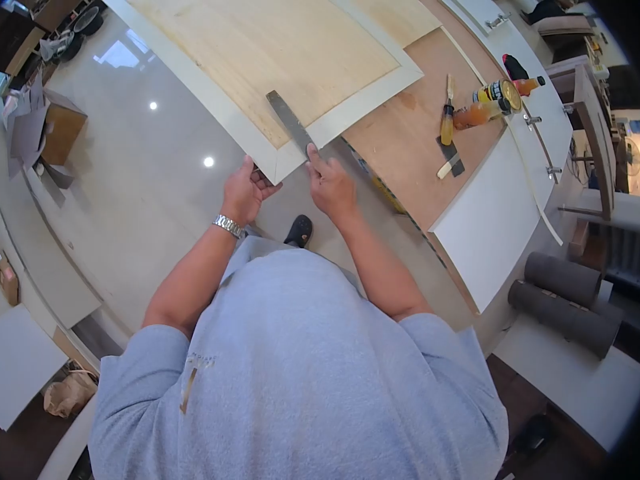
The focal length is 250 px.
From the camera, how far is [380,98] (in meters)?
0.47

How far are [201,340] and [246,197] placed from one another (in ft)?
0.87

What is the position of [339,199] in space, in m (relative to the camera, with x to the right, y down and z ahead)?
(0.035, -0.071, 0.426)

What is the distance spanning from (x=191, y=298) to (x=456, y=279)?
64.5 cm

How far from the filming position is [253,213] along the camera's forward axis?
0.45 m

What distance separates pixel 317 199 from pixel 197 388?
1.189 ft

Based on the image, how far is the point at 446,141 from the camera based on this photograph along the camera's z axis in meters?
0.54

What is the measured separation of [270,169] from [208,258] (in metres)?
0.21

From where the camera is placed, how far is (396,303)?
1.185ft

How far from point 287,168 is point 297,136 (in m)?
0.07

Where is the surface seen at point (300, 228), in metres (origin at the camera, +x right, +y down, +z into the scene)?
(-0.101, -0.058, 1.250)

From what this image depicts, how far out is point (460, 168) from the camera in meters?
0.56

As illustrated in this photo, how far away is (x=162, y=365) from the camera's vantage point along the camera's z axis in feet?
0.64

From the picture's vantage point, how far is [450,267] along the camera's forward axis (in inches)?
23.40

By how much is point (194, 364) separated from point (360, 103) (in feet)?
1.75

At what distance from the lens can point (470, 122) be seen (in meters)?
0.48

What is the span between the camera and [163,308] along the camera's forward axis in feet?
0.93

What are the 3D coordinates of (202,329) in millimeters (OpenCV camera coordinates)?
(-128, 99, 237)
